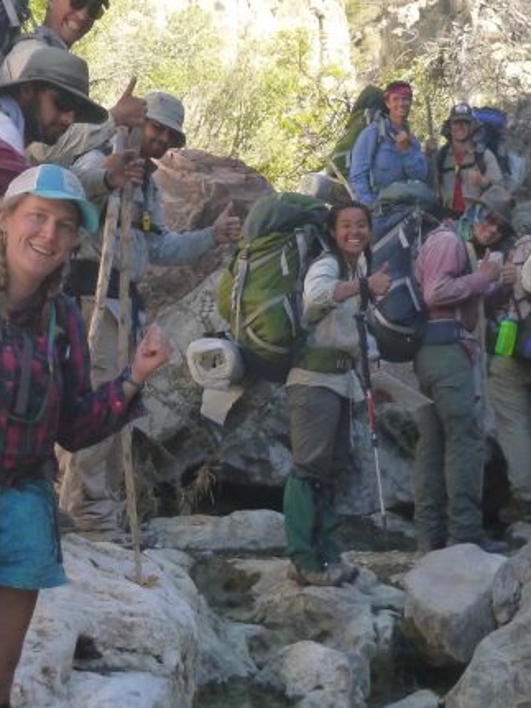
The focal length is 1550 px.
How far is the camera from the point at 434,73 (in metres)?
18.2

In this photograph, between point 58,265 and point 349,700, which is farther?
point 349,700

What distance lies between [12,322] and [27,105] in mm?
1816

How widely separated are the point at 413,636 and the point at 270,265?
6.72 ft

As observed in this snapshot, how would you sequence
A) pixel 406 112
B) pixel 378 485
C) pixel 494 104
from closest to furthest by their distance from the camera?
pixel 378 485
pixel 406 112
pixel 494 104

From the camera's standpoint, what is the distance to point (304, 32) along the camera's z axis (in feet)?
66.0

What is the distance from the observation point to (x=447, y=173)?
1183 cm

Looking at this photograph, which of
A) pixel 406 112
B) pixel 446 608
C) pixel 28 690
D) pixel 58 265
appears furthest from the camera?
pixel 406 112

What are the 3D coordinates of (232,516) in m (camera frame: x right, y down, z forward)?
(-0.21, 1.02, 9.76)

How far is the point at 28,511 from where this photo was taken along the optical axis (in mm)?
4097

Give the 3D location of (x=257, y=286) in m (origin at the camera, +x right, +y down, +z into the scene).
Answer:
(-0.04, -0.35, 8.06)

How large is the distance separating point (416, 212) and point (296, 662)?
13.1 ft

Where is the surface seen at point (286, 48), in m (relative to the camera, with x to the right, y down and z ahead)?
(0.27, -3.88, 19.66)

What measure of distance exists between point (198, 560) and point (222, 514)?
194 centimetres

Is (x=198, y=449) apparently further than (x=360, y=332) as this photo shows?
Yes

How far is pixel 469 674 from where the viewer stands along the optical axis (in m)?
7.18

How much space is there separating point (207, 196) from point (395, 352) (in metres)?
3.30

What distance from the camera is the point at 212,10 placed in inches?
867

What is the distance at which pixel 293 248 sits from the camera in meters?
8.13

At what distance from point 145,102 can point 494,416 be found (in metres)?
4.43

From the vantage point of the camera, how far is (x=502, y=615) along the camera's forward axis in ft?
25.8

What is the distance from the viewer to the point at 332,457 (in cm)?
807

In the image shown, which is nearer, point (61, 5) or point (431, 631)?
point (61, 5)
